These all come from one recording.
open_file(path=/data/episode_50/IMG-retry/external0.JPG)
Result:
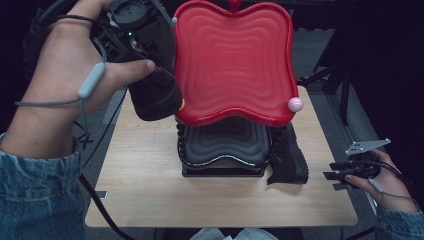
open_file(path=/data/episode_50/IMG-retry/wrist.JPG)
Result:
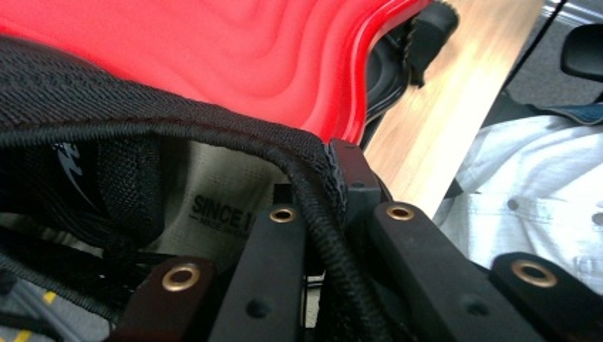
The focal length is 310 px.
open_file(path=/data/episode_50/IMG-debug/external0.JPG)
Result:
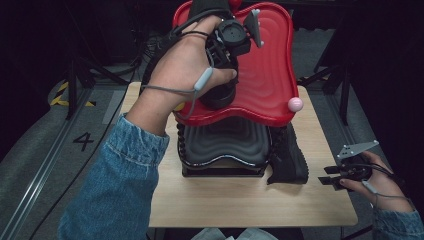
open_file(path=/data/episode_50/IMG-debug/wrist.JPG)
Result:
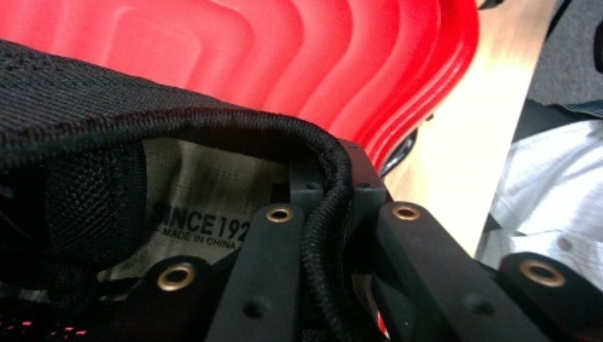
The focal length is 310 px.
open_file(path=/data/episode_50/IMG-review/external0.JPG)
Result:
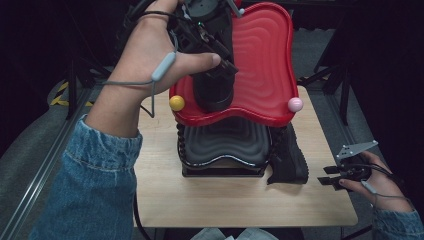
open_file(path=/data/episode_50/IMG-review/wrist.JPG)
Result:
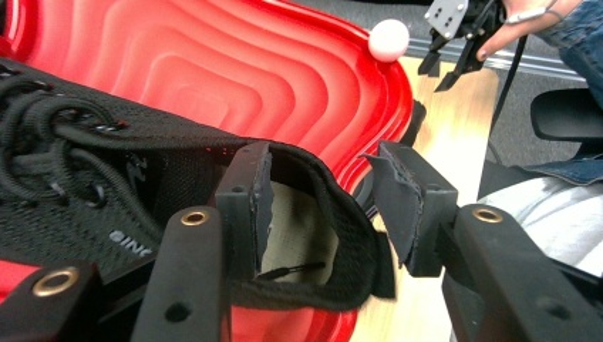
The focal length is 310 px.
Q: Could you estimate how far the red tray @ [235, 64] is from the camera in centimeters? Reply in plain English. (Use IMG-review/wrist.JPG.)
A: The scene depth at the red tray @ [235, 64] is 23.8 cm.
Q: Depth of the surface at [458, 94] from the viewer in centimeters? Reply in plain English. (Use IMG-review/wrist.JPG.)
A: In camera coordinates, the surface at [458, 94] has a depth of 57.9 cm.
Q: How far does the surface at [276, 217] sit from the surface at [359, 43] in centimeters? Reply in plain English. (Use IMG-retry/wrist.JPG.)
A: Straight-line distance, the surface at [359, 43] to the surface at [276, 217]: 20.2 cm.
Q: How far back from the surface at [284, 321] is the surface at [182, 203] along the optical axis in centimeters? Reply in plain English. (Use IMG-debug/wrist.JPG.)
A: With the surface at [284, 321] set to zero depth, the surface at [182, 203] sits at 8.9 cm.
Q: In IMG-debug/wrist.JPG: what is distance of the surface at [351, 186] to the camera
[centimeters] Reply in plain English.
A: The distance between the camera and the surface at [351, 186] comes out to 8.7 cm.
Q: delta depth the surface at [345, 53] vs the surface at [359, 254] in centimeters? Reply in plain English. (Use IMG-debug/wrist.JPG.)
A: From the camera, the surface at [345, 53] is more distant than the surface at [359, 254] by 8.2 cm.
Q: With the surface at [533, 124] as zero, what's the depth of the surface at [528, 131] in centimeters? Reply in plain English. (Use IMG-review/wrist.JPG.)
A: The distance from the camera to the surface at [528, 131] minus the distance to the surface at [533, 124] comes out to 61.3 cm.
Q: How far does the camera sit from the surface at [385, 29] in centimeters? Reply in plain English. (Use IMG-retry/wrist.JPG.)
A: Relative to the camera, the surface at [385, 29] sits at a depth of 25.3 cm.
